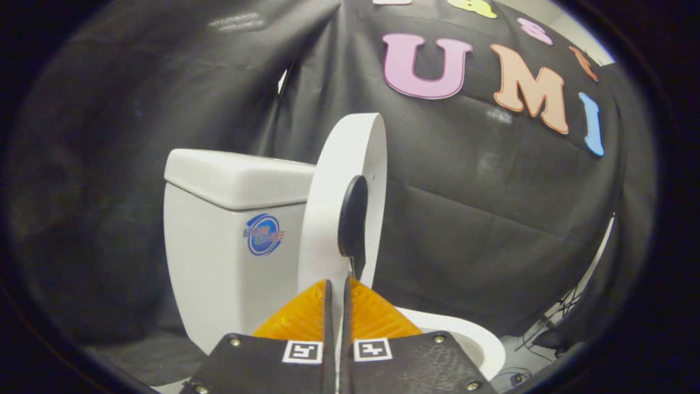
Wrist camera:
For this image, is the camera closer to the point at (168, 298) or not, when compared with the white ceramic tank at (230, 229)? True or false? false
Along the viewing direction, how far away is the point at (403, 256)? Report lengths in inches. 26.5 in
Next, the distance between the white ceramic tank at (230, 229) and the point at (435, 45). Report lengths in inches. 36.5 in
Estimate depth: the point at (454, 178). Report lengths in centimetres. 62.7 cm
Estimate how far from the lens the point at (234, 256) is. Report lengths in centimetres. 14.2 cm
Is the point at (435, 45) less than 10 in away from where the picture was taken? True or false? false
